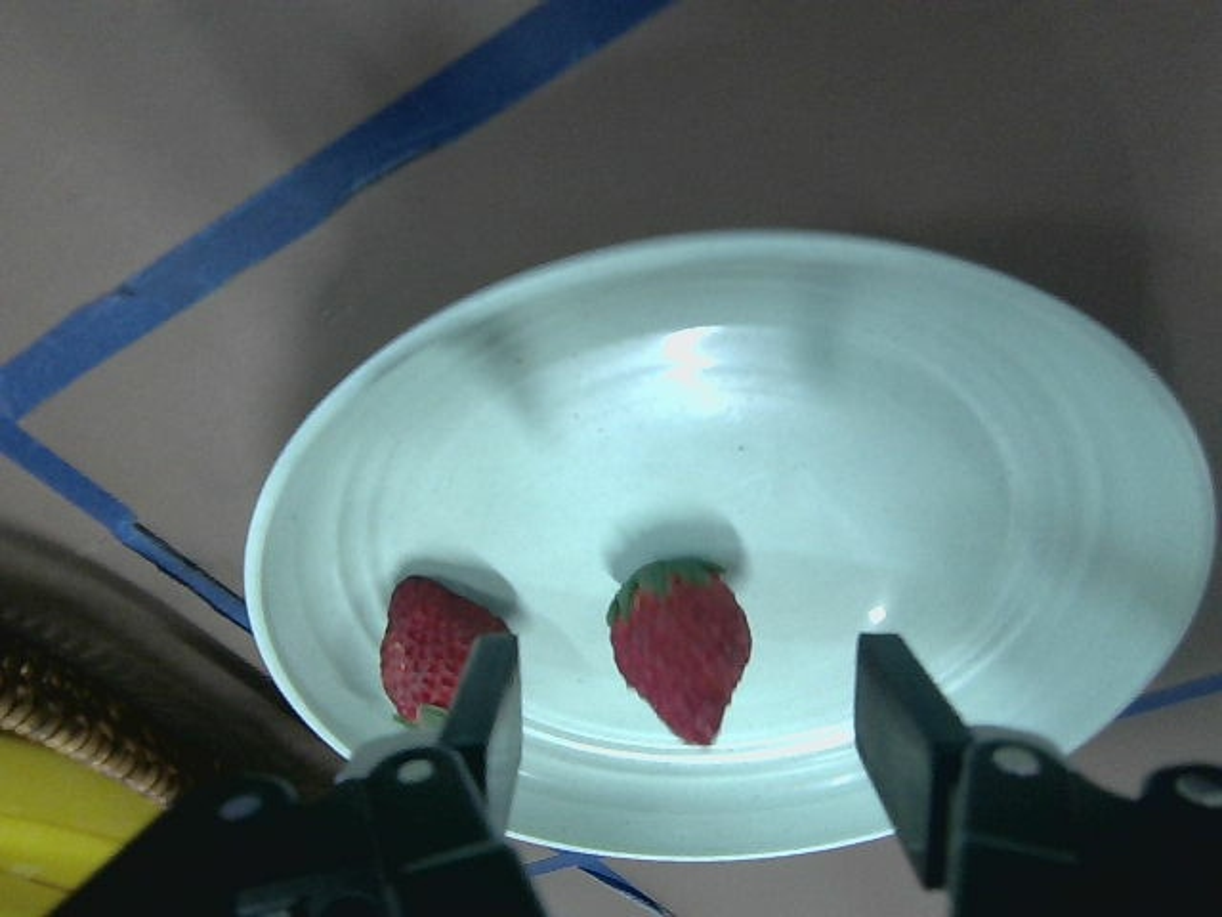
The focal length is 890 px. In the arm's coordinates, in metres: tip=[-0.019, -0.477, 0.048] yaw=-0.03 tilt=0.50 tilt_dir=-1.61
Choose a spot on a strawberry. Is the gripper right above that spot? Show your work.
Strawberry: pixel (680, 635)
Going straight down, the gripper lands at: (682, 511)
Gap right in the image ≈ 0.000 m
Gap up in the image ≈ -0.024 m
Image right, in the arm's axes = (cos(yaw), sin(yaw)) = (cos(-0.03), sin(-0.03)) = (1.000, -0.030)
Image up, in the arm's axes = (-sin(yaw), cos(yaw)) = (0.030, 1.000)
Move = gap right × image right + gap up × image up = 0.000 × (1.000, -0.030) + (-0.024) × (0.030, 1.000) = (-0.001, -0.024) m
Target = tip + move = (-0.019, -0.477) + (-0.001, -0.024) = (-0.020, -0.501) m
Length of the move = √((-0.001)² + (-0.024)²) = 0.024 m
Lined up (within 0.02 m)? 0.024 ≥ 0.02, so no
